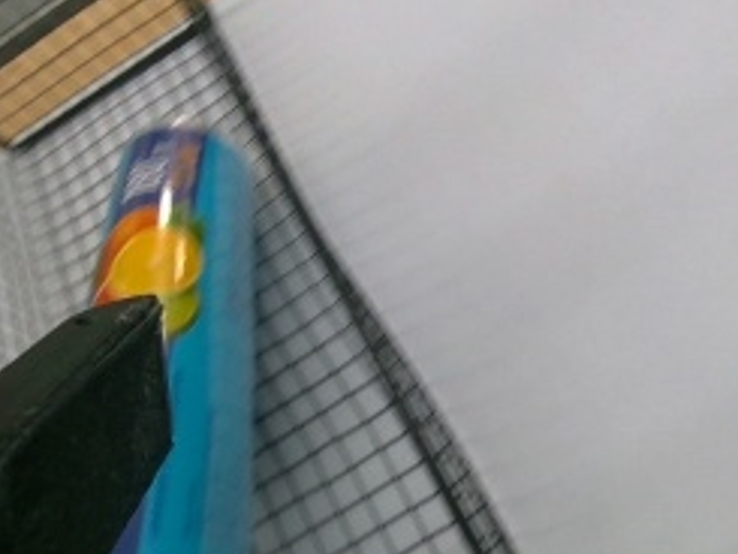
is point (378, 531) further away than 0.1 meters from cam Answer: yes
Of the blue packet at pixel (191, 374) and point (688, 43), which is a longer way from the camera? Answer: point (688, 43)
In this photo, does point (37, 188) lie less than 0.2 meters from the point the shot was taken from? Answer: no
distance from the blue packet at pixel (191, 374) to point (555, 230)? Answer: 0.153 meters
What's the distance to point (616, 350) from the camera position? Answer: 0.241 meters
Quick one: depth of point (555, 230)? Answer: 0.265 meters
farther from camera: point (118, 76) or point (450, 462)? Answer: point (118, 76)
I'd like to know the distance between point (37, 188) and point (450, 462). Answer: 0.278 meters
